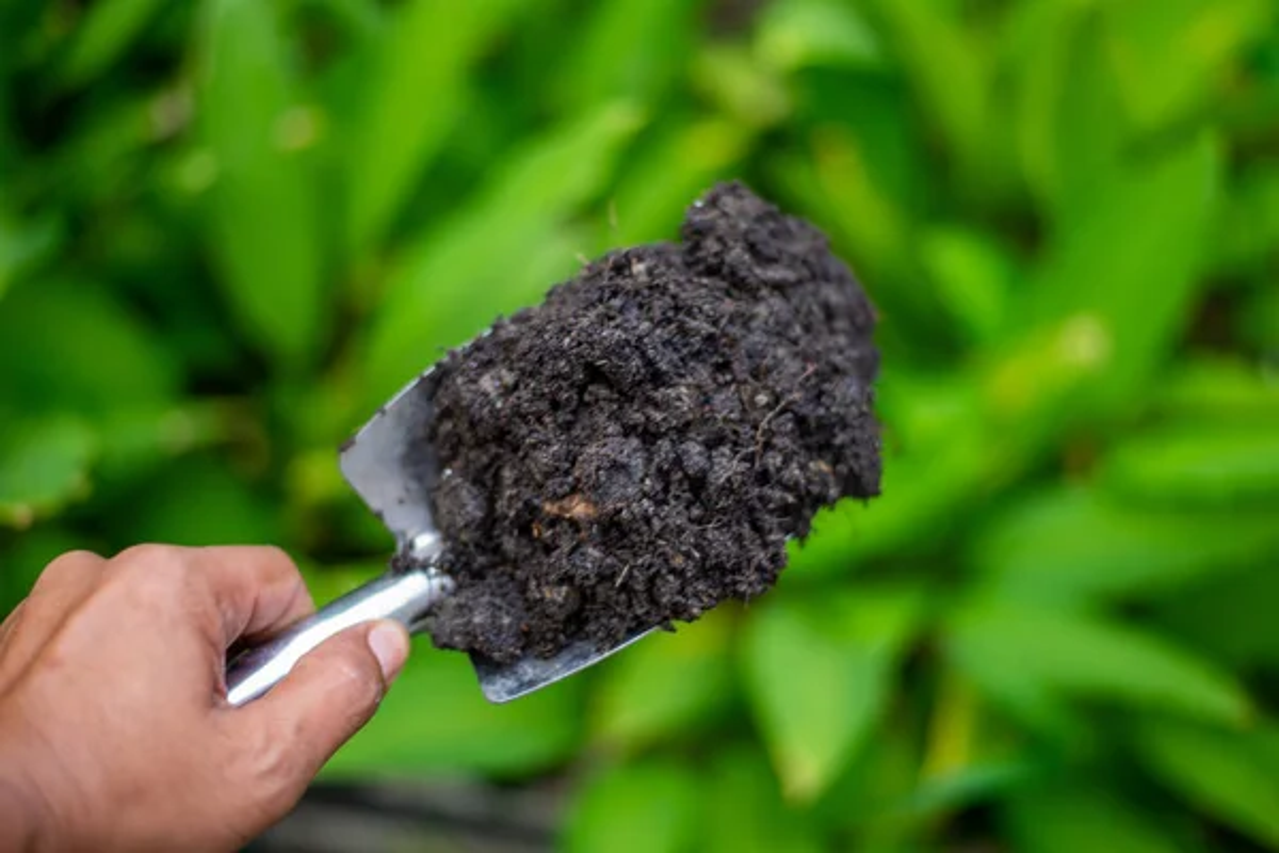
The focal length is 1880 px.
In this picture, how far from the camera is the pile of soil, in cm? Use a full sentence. The camera depth at the pile of soil is 49.6 cm.
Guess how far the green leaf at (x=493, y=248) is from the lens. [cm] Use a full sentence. The camera sees the green leaf at (x=493, y=248) at a depth of 73.2 cm.
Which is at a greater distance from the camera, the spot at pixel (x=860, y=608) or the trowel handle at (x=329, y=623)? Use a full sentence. Of the spot at pixel (x=860, y=608) and the trowel handle at (x=329, y=623), the more distant from the viewpoint is the spot at pixel (x=860, y=608).
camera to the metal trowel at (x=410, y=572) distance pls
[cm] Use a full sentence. From the viewpoint of this photo, the metal trowel at (x=410, y=572) is 51.4 cm away.
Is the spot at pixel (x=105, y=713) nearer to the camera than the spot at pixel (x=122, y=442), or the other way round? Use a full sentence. Comparing the spot at pixel (x=122, y=442) and the spot at pixel (x=105, y=713), the smaller distance from the camera belongs to the spot at pixel (x=105, y=713).
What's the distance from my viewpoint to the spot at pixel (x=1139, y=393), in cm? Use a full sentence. The depth of the spot at pixel (x=1139, y=393) is 77.6 cm.
